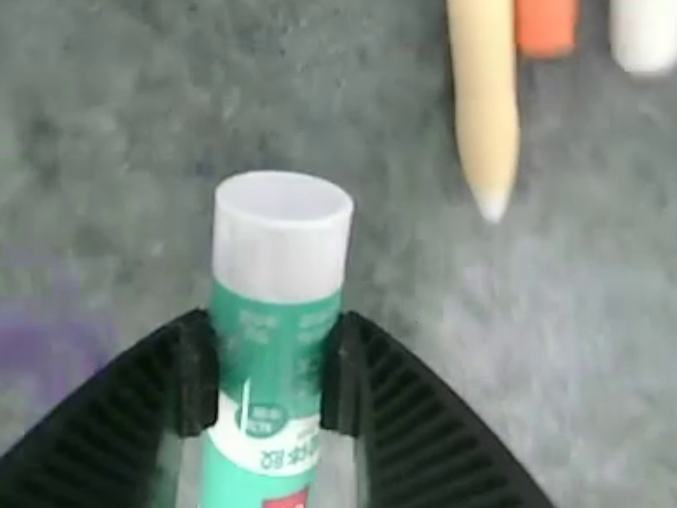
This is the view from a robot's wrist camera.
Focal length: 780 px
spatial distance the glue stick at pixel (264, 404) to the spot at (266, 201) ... 0.033 m
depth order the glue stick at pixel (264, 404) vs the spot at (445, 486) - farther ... The glue stick at pixel (264, 404)
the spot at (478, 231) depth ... 0.162 m
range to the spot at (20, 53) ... 0.144 m
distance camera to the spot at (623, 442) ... 0.185 m
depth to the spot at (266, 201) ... 0.121 m
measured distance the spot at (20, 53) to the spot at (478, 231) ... 0.096 m
